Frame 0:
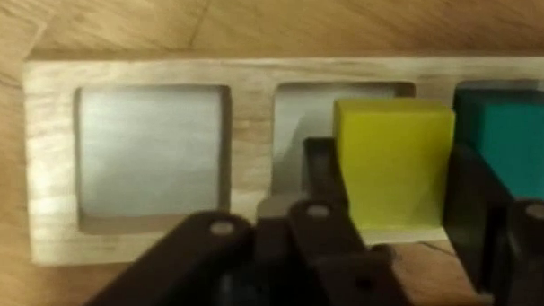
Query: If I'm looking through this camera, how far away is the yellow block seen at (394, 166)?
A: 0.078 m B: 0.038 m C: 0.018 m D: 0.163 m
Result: D
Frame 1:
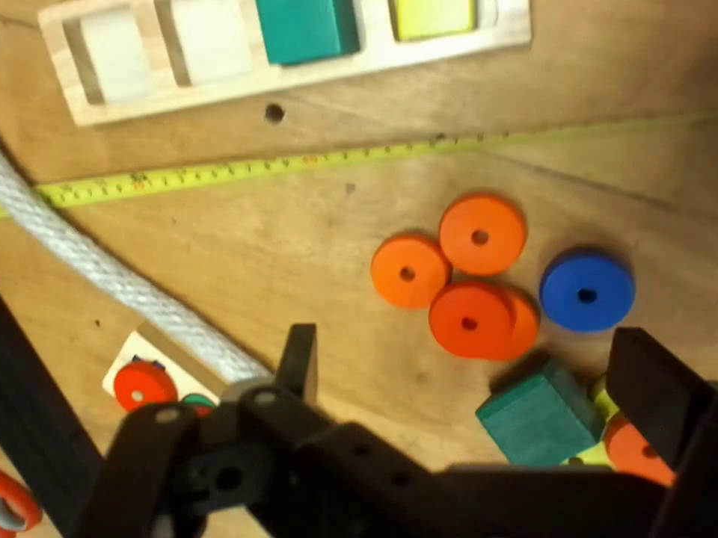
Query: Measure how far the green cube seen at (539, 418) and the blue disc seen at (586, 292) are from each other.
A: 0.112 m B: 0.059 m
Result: B
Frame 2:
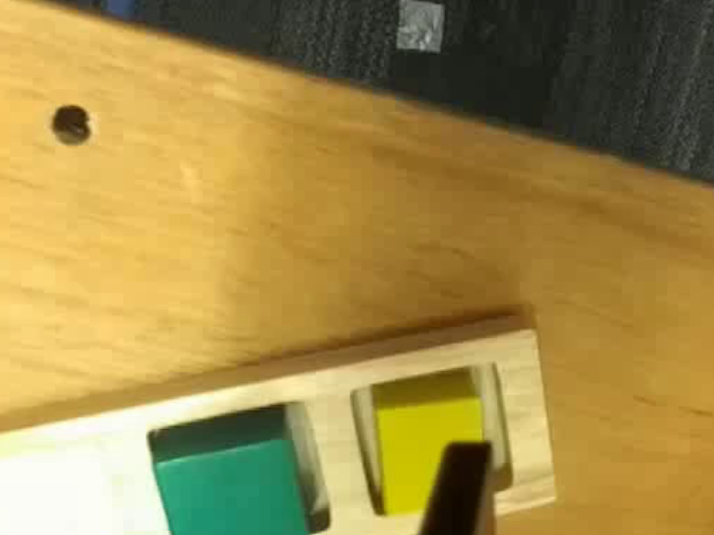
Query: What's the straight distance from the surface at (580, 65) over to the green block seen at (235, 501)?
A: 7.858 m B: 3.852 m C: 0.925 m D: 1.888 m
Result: C
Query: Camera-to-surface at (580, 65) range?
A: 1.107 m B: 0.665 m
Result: A
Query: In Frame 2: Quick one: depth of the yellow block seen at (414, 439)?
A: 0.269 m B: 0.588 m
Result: A
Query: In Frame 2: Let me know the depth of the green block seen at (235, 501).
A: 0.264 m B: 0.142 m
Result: A
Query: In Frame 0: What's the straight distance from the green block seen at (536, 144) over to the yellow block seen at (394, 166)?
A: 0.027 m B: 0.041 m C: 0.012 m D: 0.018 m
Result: B
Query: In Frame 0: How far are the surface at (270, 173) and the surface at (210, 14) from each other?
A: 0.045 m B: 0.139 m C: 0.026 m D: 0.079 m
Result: A
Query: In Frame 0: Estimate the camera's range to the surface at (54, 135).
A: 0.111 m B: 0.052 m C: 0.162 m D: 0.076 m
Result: C
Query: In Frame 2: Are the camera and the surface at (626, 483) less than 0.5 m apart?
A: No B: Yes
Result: B
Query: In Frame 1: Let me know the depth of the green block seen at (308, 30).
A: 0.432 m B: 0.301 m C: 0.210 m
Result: C
